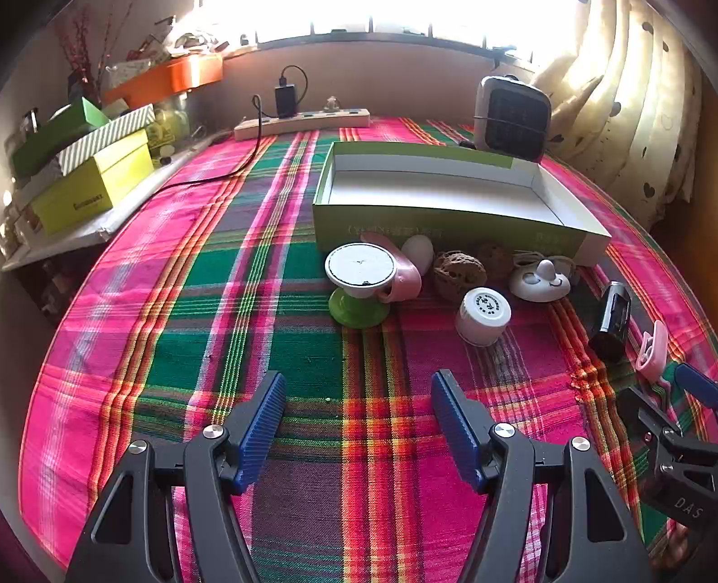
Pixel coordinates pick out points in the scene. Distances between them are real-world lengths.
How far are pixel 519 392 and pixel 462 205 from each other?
0.576ft

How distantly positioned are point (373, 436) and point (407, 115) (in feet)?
2.263

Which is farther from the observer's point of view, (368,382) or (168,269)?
(168,269)

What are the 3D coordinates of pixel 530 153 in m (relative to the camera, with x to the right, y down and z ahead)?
(0.255, -0.209, 0.323)

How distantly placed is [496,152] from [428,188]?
7.59 inches

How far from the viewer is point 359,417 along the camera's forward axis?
112 mm

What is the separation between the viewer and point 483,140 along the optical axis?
1.102 feet

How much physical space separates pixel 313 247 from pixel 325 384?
0.333 feet

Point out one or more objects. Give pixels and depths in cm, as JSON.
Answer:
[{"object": "open green-and-white box", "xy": [449, 223], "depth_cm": 16.4}, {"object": "power strip", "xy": [304, 121], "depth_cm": 43.4}, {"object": "small heater", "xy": [513, 117], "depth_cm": 29.6}, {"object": "white egg", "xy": [418, 252], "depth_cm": 15.6}, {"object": "white knobbed gadget", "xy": [542, 279], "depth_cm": 14.1}, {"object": "white jar", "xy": [482, 316], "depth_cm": 12.6}]

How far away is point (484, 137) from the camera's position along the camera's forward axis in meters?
0.331

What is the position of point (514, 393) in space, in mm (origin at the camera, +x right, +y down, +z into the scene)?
(77, 49, 116)

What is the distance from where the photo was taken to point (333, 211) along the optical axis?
161 millimetres

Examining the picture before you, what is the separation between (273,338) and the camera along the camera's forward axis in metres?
0.140

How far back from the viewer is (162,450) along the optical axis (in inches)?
2.33

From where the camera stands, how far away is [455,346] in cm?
13.6

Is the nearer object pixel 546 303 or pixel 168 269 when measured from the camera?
pixel 546 303

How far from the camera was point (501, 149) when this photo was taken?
33.3 centimetres

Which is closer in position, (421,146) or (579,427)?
(579,427)
